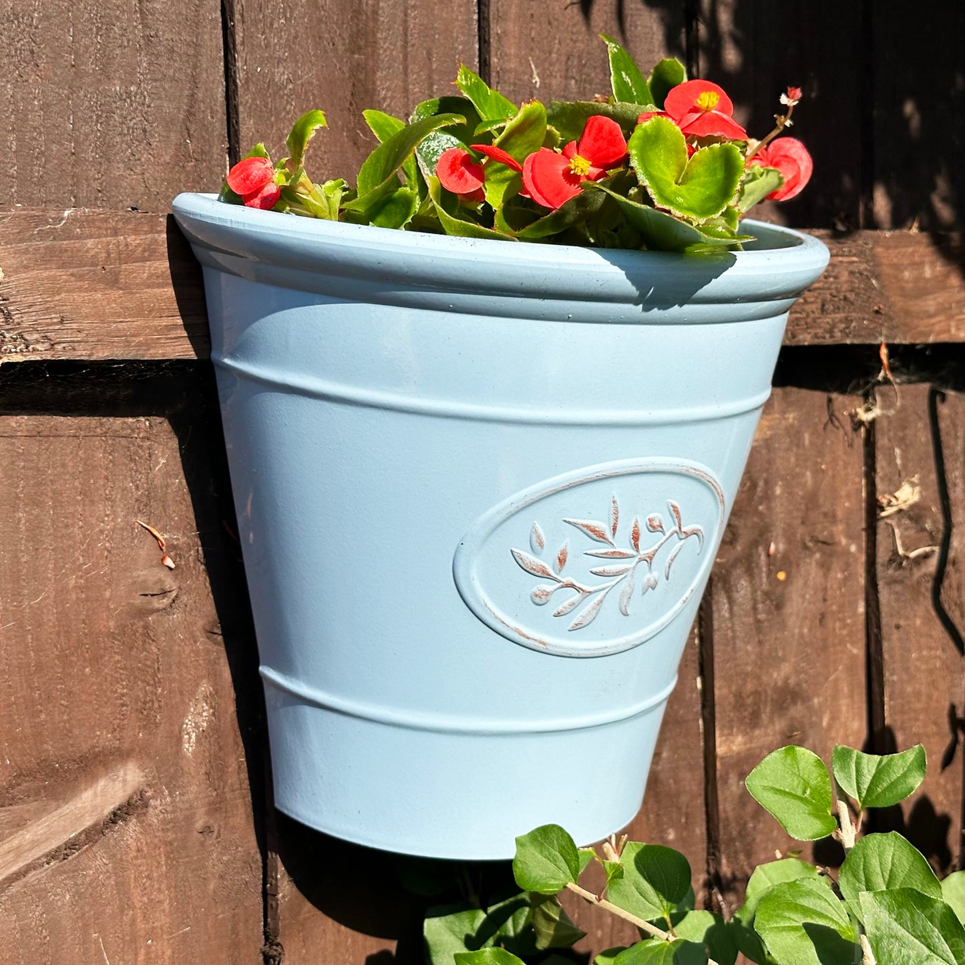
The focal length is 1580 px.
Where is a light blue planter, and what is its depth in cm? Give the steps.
Location: (477, 507)
Endpoints: (434, 855), (511, 247)
Span in the image = √((511 − 434)² + (855 − 247)²) = 613 px
Actual span ≈ 27.9 cm
Depth = focal length × actual span ÷ span in the image = 1580 × 27.9 ÷ 613 = 71.9 cm
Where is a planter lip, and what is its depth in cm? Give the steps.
Location: (501, 260)
Endpoints: (187, 236), (810, 280)
Span in the image = √((810 − 187)² + (280 − 236)²) = 625 px
Actual span ≈ 26.6 cm
Depth = focal length × actual span ÷ span in the image = 1580 × 26.6 ÷ 625 = 67.2 cm
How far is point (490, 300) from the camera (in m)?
0.671
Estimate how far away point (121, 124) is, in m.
0.781
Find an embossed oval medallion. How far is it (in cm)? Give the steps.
Location: (594, 556)
Endpoints: (464, 600), (723, 509)
Span in the image = √((723 − 464)² + (600 − 509)²) = 275 px
Actual span ≈ 12.5 cm
Depth = focal length × actual span ÷ span in the image = 1580 × 12.5 ÷ 275 = 71.8 cm
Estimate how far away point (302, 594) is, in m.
0.749
